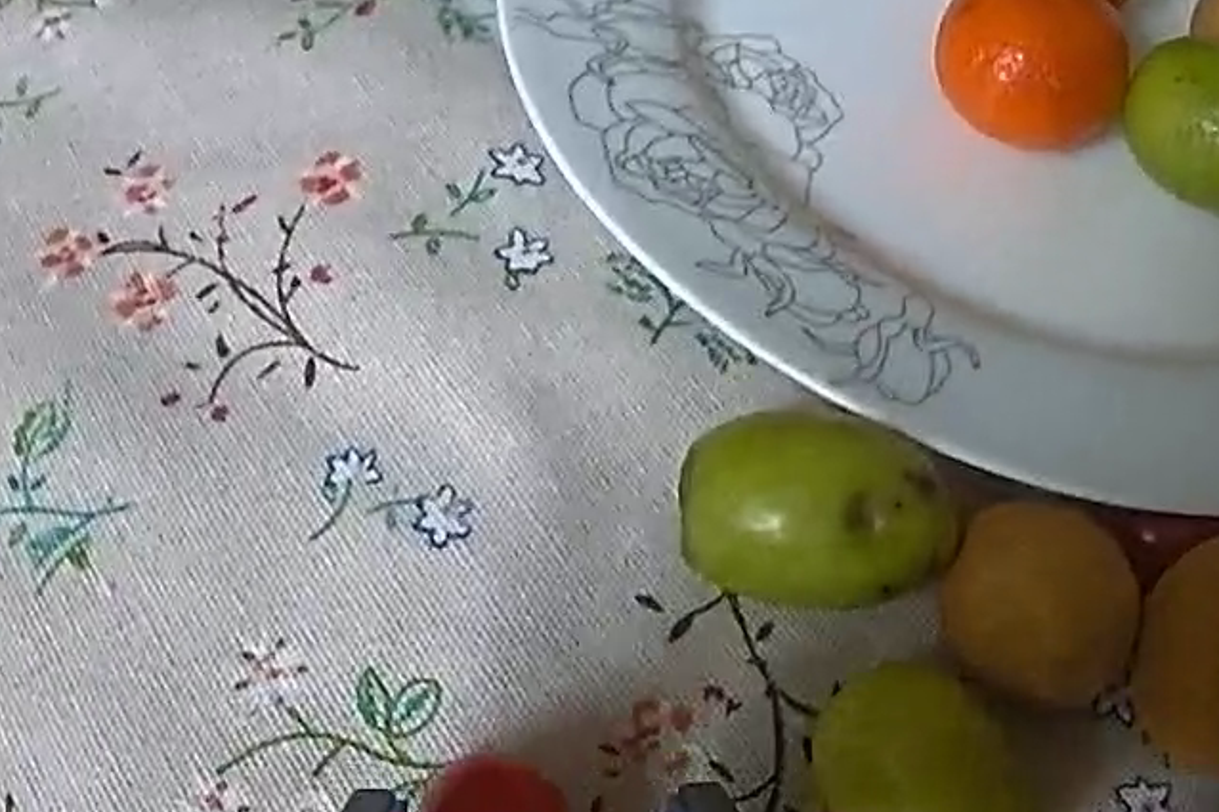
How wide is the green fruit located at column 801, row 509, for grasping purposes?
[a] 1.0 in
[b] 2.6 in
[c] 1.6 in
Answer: a
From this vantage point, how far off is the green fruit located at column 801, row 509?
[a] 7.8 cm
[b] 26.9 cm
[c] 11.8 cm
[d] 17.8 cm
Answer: d
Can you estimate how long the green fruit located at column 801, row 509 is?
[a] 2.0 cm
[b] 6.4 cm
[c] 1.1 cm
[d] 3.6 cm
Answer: d
